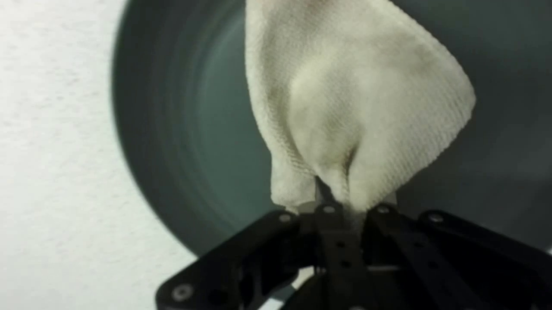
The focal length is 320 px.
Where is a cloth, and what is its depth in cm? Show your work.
Location: (363, 96)
Edges: (251, 105), (473, 105)
Size in pixels = 473 - 251 = 222 px
Actual size: about 9.7 cm
Depth = focal length * actual size / size in pixels = 320 * 9.7 / 222 = 14.0 cm
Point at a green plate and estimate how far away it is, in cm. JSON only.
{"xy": [196, 152], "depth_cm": 21.4}
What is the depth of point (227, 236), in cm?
23.3
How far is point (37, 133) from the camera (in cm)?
23.2
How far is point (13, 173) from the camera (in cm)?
25.6
